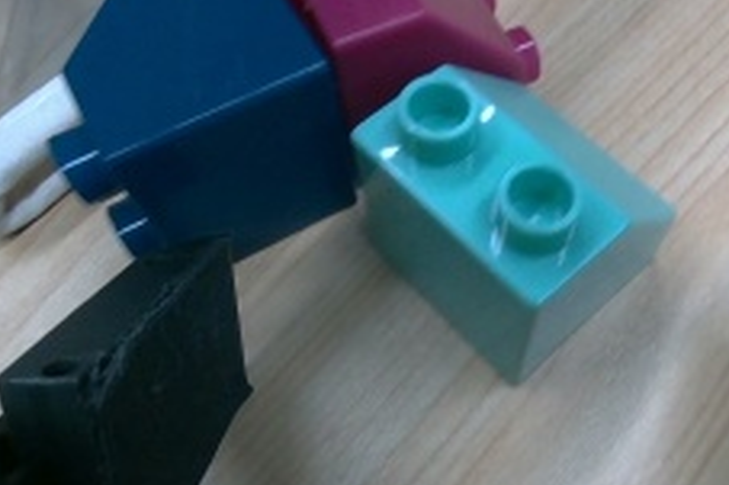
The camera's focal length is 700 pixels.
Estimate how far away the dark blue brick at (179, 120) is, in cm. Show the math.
Actual size ≈ 3.3 cm
Endpoints: (77, 192), (306, 33)
Size in pixels = √((306 - 77)² + (192 - 33)²) = 279 px
Depth = focal length × actual size / size in pixels = 700 × 3.3 / 279 = 8.3 cm
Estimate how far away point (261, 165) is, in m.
0.09
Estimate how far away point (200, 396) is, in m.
0.08
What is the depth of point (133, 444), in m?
0.07
